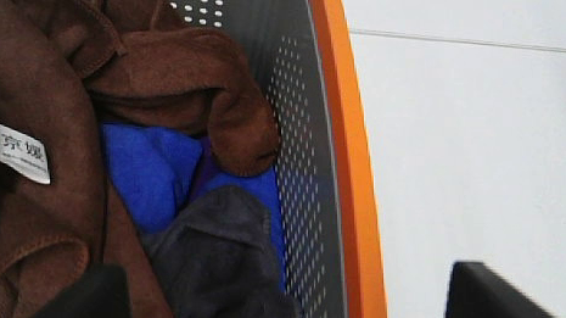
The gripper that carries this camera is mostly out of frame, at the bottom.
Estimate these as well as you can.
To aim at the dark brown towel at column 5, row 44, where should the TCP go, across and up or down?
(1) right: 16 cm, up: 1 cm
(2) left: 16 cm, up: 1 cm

(2) left: 16 cm, up: 1 cm

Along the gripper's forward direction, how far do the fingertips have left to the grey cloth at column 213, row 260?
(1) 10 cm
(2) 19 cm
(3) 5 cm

(2) 19 cm

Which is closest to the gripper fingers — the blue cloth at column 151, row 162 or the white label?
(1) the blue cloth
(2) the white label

(2) the white label

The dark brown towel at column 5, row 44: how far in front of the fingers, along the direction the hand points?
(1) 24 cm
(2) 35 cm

(1) 24 cm

